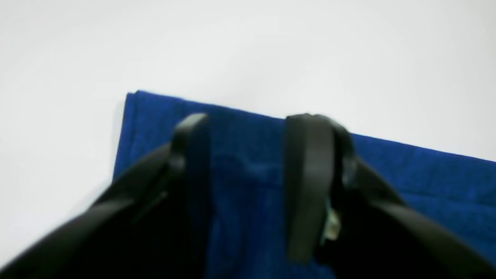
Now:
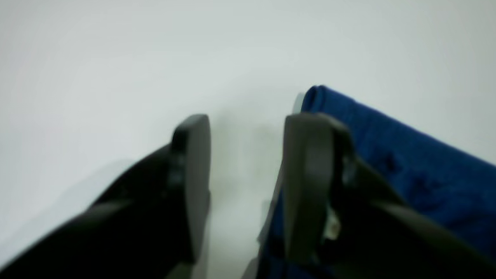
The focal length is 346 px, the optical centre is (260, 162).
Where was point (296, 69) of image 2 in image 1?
[108, 76]
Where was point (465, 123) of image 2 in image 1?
[335, 96]
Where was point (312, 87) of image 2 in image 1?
[130, 93]
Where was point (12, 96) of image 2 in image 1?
out of view
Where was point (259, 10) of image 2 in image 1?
[45, 12]
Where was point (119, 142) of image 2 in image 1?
out of view
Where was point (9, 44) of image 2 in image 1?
out of view
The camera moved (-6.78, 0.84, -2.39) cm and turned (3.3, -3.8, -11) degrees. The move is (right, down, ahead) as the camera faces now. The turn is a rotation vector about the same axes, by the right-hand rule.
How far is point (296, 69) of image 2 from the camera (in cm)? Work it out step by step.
Match in image 1: (108, 76)
Lens distortion: small
Without the rotation = (108, 76) rotated by (-3.3, 3.8, 11) degrees = (153, 75)
Disparity in x = 153 - 296 = -143 px
Pixels from centre = 153 - 260 = -107 px
Depth = (focal length · move right - pixels from centre · move ahead) / disparity = (346 · (-6.78) - (-107) · (-2.39)) / (-143) = (-2345.88 - 255.73) / (-143) = -2601.61 / (-143) = 18.2 cm
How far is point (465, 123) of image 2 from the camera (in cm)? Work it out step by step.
Match in image 1: (335, 96)
Lens distortion: small
Without the rotation = (335, 96) rotated by (-3.3, 3.8, 11) degrees = (368, 133)
Disparity in x = 368 - 465 = -97 px
Pixels from centre = 368 - 260 = 108 px
Depth = (focal length · move right - pixels from centre · move ahead) / disparity = (346 · (-6.78) - 108 · (-2.39)) / (-97) = (-2345.88 - (-258.12)) / (-97) = -2087.76 / (-97) = 21.5 cm
